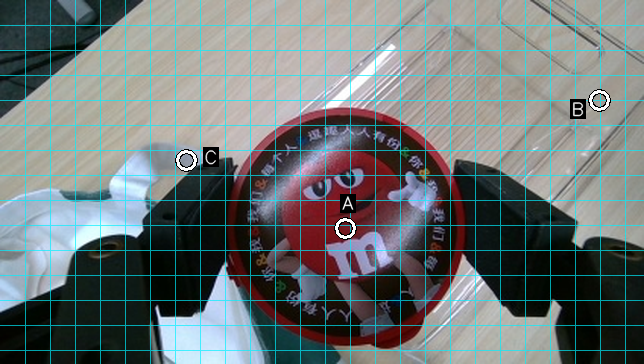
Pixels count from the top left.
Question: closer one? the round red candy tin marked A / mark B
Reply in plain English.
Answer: Of the round red candy tin marked A and mark B, nearest the camera position is the round red candy tin marked A.

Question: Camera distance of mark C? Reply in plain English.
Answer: The depth of mark C is 28.4 cm.

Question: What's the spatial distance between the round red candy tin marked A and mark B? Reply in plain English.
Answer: Taking depth into account, the round red candy tin marked A and mark B are 34.6 cm apart.

